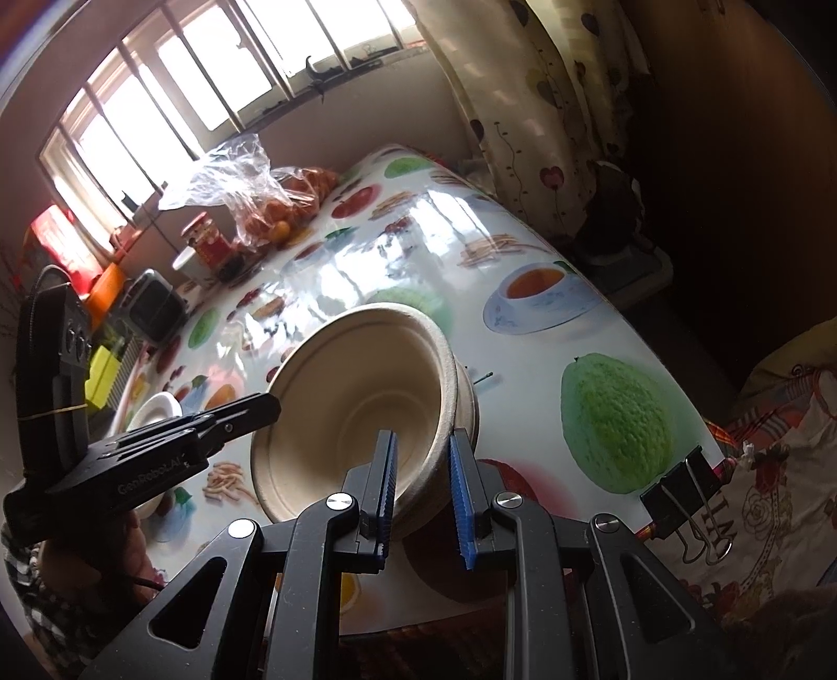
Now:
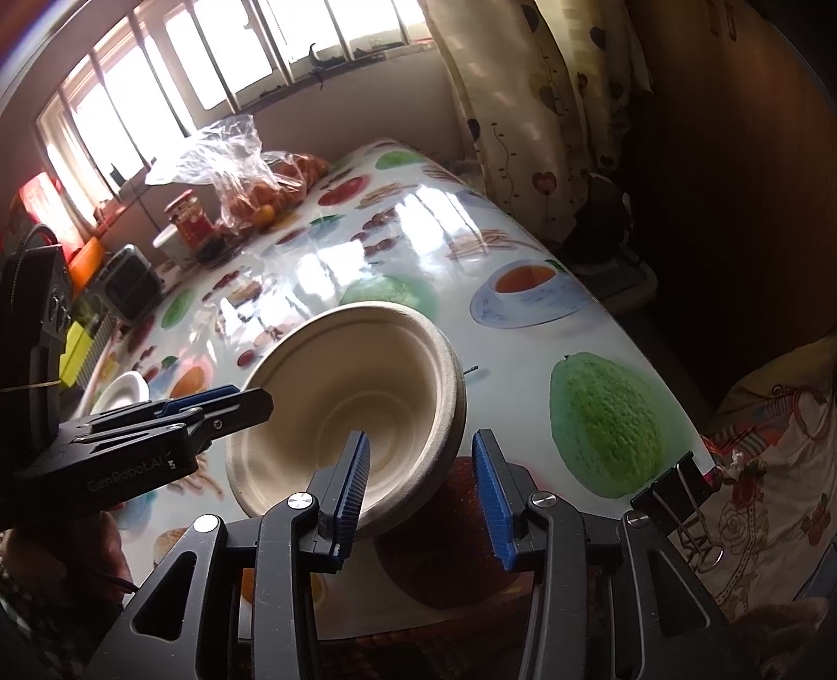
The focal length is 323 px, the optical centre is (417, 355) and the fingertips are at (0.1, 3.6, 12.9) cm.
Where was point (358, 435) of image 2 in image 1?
[388, 434]
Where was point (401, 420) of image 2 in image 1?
[418, 420]
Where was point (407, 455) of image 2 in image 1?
[422, 454]
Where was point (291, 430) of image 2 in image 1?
[315, 435]
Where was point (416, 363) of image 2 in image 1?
[424, 362]
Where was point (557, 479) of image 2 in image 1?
[567, 479]
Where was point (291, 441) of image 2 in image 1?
[314, 446]
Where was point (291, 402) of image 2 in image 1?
[313, 408]
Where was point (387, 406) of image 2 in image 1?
[405, 405]
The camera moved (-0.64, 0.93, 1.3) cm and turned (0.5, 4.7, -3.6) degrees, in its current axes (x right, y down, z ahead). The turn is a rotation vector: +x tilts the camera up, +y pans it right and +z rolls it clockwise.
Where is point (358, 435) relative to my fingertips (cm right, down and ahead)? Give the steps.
In image 1: (388, 434)
Lens distortion: small
With the camera's turn undone = (388, 434) rotated by (-0.5, -4.7, 3.6) degrees = (356, 435)
Parallax in x = 356 - 358 = -2 px, too small to triangulate
Estimated depth ≈ 11.2 cm
Right of the camera = (x - centre x) × depth / focal length = (358 - 417) × 11.2 / 323 = -2.0 cm
Down from the camera = (y - centre y) × depth / focal length = (435 - 355) × 11.2 / 323 = 2.8 cm
From the fingertips = (right, down, depth) - fingertips = (-2.0, 2.8, 11.2) - (0.1, 3.6, 12.9) = (-2.1, -0.8, -1.7) cm
Between the fingers? maybe
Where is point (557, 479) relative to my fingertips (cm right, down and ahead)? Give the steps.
In image 1: (567, 479)
Lens distortion: too large to triangulate
Estimated depth ≈ 14.9 cm
Right of the camera ≈ 7.3 cm
Down from the camera ≈ 6.5 cm
From the fingertips = (right, down, depth) - fingertips = (7.3, 6.5, 14.9) - (0.1, 3.6, 12.9) = (7.2, 2.9, 2.0) cm
Between the fingers? no
